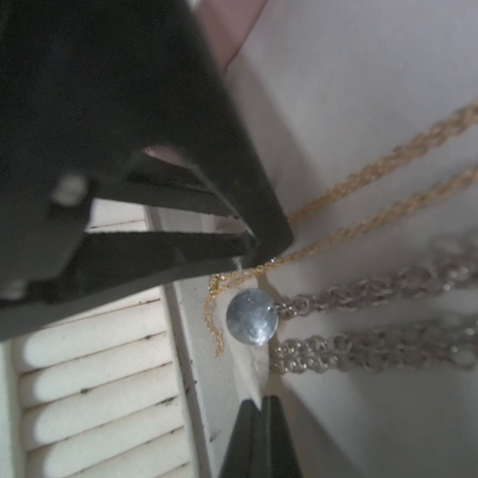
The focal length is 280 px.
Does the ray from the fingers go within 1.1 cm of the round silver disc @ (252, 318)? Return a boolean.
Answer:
false
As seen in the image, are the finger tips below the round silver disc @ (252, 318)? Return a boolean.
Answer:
True.
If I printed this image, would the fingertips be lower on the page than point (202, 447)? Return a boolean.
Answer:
False.
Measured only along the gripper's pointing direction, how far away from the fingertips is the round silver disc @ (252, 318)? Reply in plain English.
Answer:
Along the tool axis, the round silver disc @ (252, 318) sits beyond the tool tip by 0.012 m.
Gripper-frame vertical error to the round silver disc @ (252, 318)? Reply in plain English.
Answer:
The gripper's vertical error to the round silver disc @ (252, 318), expressed in its own frame, is 0.024 m up.
